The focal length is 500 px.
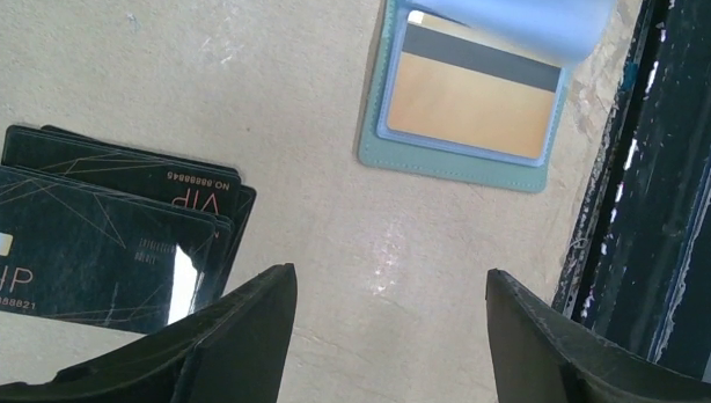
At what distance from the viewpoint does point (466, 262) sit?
10.29 inches

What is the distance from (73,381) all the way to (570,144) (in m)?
0.25

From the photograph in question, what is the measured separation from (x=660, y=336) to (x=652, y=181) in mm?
101

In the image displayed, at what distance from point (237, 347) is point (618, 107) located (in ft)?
0.83

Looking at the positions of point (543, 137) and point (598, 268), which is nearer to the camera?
point (543, 137)

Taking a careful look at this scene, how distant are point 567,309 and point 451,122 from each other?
0.454ft

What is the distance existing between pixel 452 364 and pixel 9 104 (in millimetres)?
233

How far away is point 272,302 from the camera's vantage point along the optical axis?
0.12 metres

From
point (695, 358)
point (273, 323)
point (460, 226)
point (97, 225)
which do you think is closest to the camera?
point (273, 323)

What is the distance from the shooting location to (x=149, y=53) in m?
0.21

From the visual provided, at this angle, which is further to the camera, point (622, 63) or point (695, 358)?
point (695, 358)

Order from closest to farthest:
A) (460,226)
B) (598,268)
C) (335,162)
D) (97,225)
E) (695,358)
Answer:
(97,225)
(335,162)
(460,226)
(598,268)
(695,358)

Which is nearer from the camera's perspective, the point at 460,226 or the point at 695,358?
the point at 460,226

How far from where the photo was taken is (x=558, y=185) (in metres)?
0.27

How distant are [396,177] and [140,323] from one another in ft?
0.42

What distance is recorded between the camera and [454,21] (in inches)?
8.92

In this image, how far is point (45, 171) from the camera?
0.685 feet

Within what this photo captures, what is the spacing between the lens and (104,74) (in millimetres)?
210

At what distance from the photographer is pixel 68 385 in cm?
6.9

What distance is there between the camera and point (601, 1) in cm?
24.5

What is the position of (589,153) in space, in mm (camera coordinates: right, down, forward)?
(133, -27, 267)

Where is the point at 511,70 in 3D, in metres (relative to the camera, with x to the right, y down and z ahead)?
(0.077, -0.065, 0.237)

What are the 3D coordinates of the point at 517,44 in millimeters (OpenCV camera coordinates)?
(80, -77, 236)
